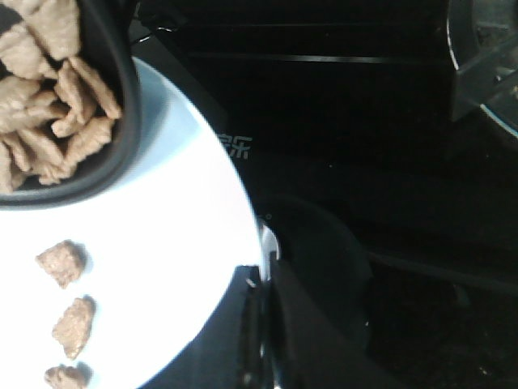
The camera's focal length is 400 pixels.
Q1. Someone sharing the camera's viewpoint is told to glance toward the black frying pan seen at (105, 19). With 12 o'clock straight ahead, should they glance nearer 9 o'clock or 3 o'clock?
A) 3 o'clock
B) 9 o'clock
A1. B) 9 o'clock

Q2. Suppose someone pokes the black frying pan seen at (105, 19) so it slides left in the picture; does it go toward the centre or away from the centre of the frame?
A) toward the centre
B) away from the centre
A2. B) away from the centre

